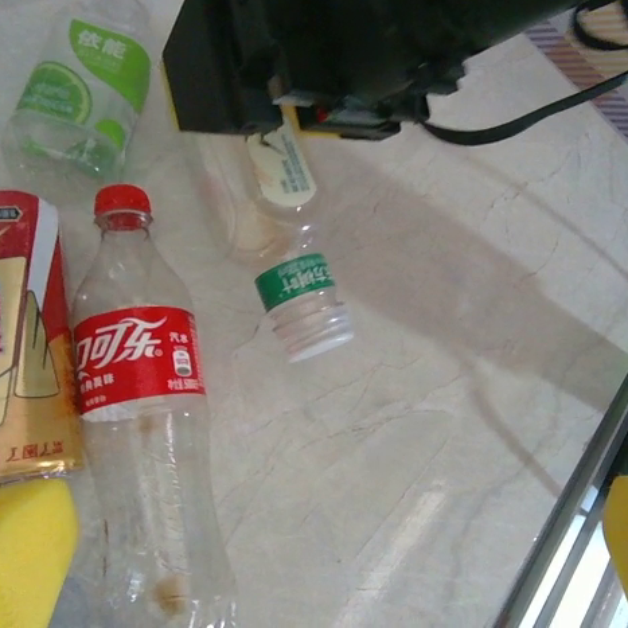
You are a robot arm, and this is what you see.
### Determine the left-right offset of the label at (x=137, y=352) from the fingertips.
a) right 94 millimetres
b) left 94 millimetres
b

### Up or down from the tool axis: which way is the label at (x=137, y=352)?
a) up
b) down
b

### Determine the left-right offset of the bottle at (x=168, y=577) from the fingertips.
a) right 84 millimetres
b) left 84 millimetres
b

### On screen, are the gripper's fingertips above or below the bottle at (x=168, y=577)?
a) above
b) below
a

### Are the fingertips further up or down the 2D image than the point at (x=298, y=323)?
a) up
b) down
b

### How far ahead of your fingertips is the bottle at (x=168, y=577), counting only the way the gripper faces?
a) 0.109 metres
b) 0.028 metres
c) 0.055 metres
a

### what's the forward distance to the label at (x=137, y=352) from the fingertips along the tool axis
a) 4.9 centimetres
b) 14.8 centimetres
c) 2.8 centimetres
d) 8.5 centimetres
b

